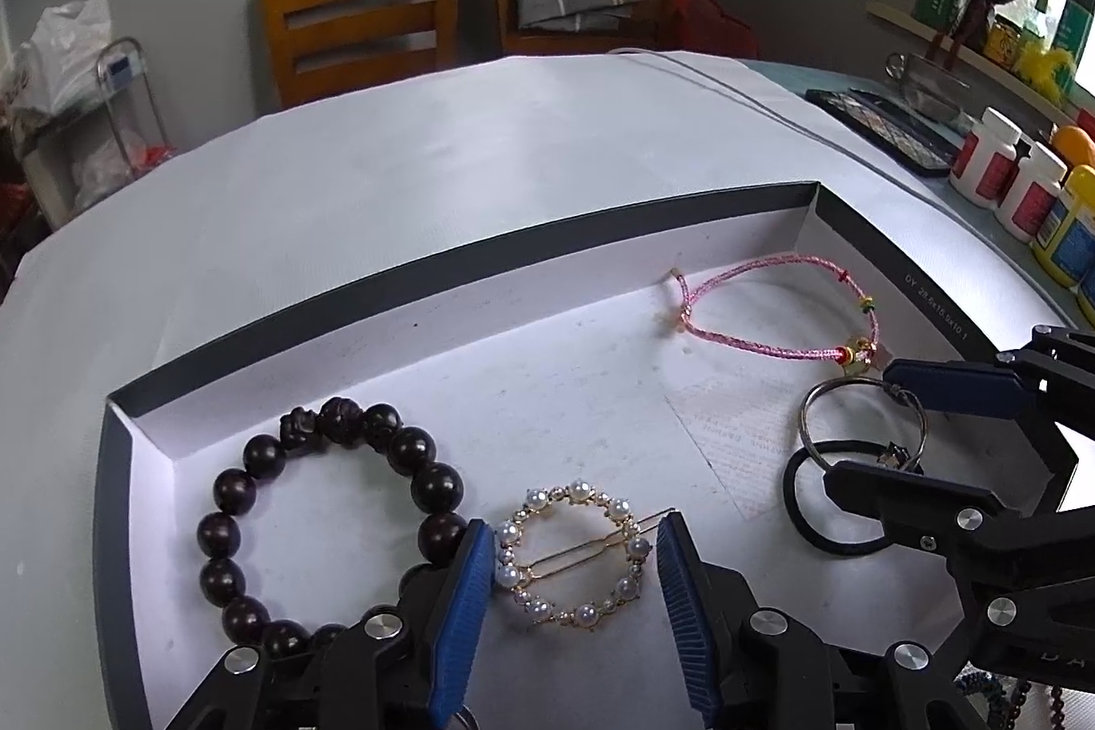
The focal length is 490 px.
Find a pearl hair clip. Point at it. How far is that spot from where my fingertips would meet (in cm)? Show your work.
Where the fingertips would meet: pixel (576, 539), depth ≈ 13.1 cm
Pearl hair clip: pixel (513, 576), depth ≈ 12.3 cm
Forward = object depth - fingertip depth = 12.3 - 13.1 = -0.8 cm
Right of the fingertips ≈ -1.7 cm
Down from the fingertips ≈ 0.9 cm
Total distance = sqrt(forward^2 + right^2 + down^2) = sqrt((-0.8)^2 + (-1.7)^2 + 0.9^2) = 2.1 cm
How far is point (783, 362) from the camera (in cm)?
17.6
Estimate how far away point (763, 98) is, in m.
0.37
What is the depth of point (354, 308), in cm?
13.7
